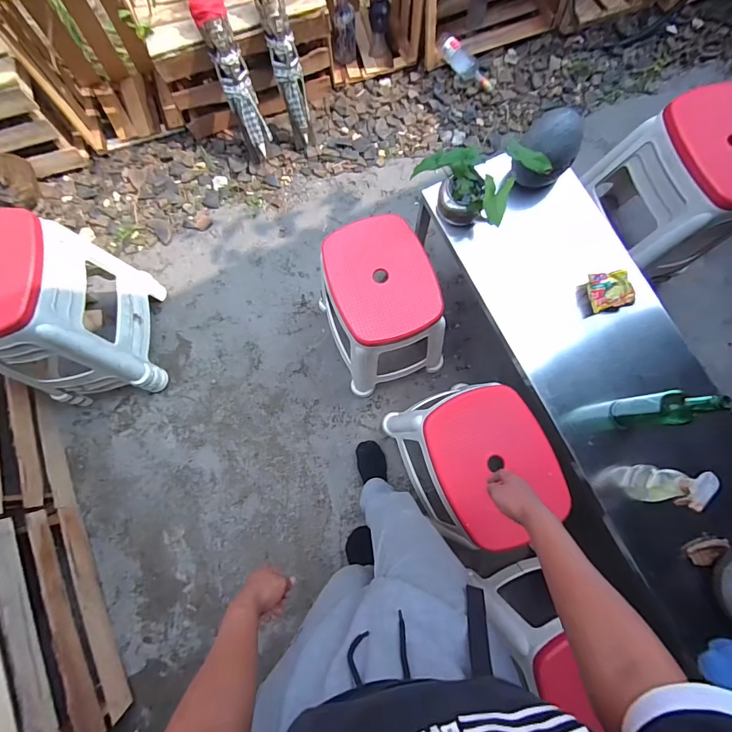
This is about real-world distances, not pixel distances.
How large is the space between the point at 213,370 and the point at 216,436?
220 mm

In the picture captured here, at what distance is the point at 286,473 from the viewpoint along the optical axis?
129.9 centimetres

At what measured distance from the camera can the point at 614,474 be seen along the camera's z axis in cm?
102.4

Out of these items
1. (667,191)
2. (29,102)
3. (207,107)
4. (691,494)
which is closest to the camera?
(691,494)

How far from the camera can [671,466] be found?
94.7 cm

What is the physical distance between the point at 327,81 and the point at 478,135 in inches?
23.75

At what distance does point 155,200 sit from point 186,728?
1.574 metres

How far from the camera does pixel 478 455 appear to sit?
90.9cm

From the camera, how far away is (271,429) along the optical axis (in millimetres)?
1323

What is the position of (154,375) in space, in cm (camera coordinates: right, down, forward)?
(-67.6, 2.6, 125.5)

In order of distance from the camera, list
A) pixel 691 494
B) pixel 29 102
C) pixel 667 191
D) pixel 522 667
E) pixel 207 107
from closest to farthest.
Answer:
pixel 691 494
pixel 522 667
pixel 667 191
pixel 29 102
pixel 207 107

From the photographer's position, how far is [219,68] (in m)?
1.192

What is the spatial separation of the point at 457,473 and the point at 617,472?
43.6 centimetres

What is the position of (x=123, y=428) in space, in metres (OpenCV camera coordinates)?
(-0.799, 0.201, 1.296)

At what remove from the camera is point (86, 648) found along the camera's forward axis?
1075mm

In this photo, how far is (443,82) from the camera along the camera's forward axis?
1500 mm

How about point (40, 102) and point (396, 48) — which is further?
point (396, 48)

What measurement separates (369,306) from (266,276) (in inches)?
23.88

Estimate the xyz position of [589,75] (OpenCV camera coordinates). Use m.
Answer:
(0.834, -1.091, 1.468)

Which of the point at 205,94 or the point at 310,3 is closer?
the point at 310,3

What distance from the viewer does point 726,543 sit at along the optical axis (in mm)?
917

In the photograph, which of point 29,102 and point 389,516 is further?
point 29,102

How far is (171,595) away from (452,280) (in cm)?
134.6
